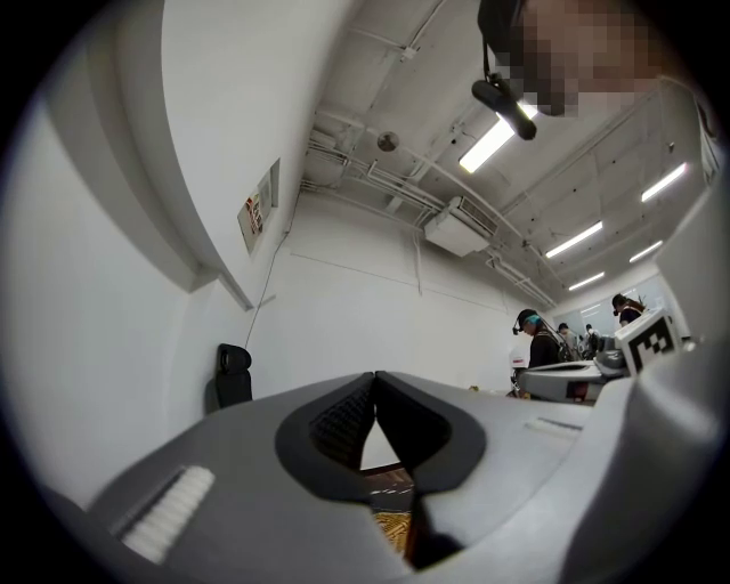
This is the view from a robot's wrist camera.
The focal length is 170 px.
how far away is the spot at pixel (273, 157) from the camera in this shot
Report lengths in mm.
756 millimetres.
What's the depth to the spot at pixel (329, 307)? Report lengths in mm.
1600 millimetres.
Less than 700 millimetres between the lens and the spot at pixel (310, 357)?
No.
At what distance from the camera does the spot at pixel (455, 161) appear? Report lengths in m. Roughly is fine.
1.73 metres.
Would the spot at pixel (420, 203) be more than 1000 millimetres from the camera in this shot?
Yes.
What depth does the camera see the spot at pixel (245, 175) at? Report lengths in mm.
557 millimetres.
